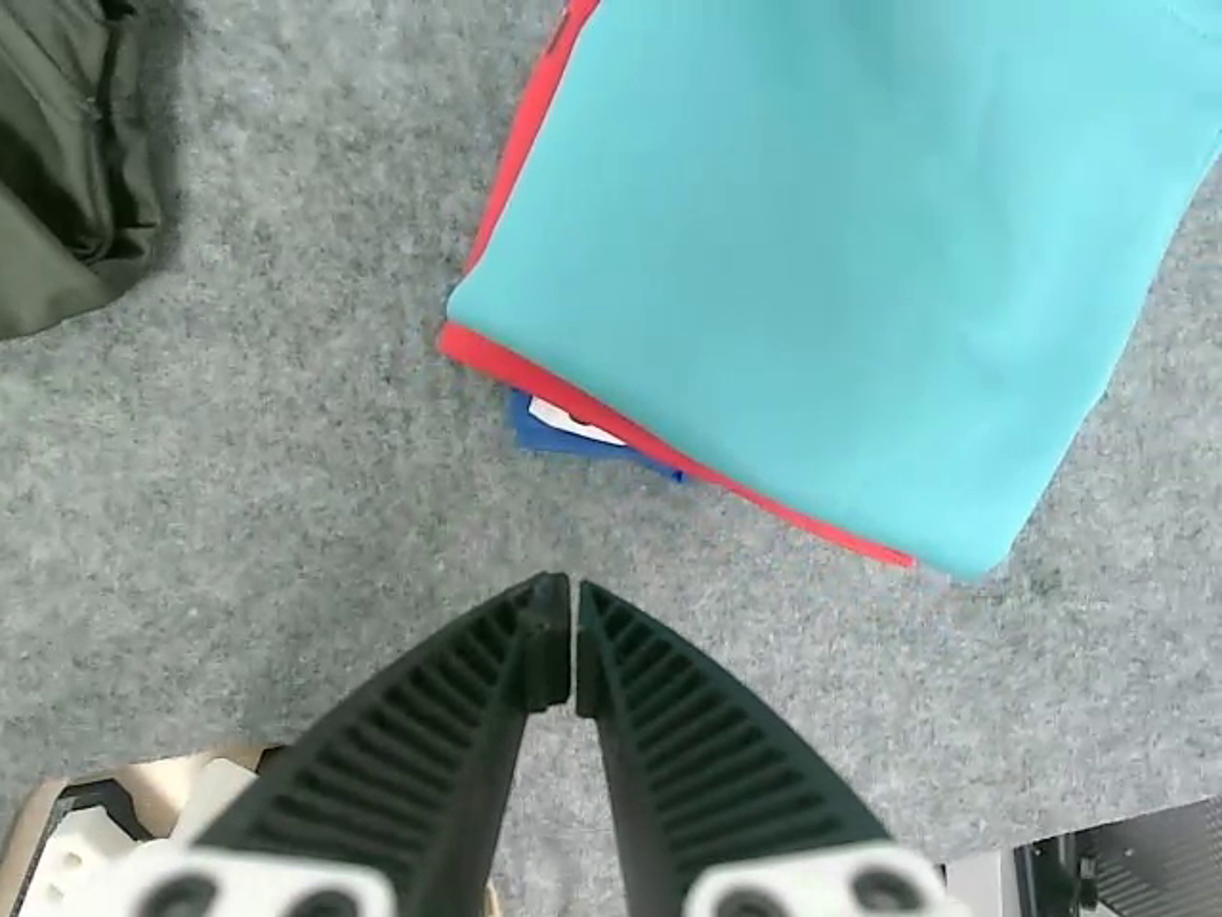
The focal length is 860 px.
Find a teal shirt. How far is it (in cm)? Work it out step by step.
Location: (841, 251)
Endpoints: (519, 109), (1139, 309)
Size in the image = sqrt((1139 - 519)^2 + (309 - 109)^2) = 651 px
Physical size: about 15.2 cm
Depth = focal length * physical size / size in the image = 860 * 15.2 / 651 = 20.1 cm
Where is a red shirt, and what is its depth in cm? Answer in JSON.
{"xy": [468, 344], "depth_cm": 21.8}
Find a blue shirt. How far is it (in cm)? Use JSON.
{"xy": [545, 436], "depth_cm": 24.2}
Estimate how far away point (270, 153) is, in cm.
23.7
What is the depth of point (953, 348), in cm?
19.6
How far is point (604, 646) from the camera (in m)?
0.118
